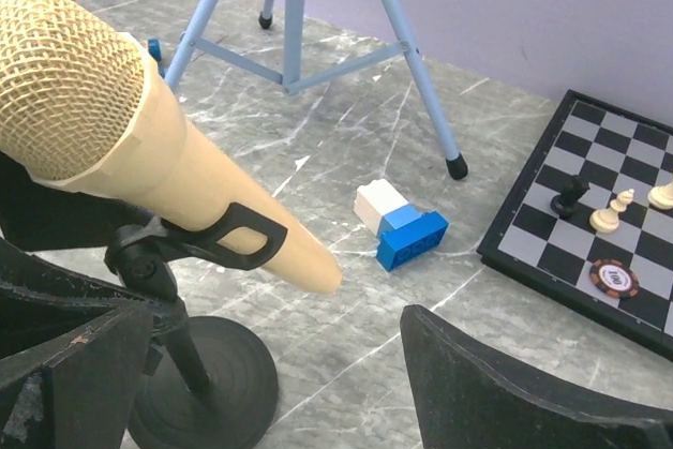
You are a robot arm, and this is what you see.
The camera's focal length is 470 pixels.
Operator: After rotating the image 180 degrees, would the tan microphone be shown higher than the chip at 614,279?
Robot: No.
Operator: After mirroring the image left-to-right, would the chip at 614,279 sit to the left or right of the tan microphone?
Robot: Left.
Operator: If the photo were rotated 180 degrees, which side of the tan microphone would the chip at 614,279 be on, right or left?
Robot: Left.
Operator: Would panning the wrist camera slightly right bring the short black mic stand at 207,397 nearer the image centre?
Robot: No.
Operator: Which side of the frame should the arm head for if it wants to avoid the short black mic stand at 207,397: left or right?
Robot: Right.
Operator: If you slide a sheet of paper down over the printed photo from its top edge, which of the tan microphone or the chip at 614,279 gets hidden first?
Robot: The tan microphone.
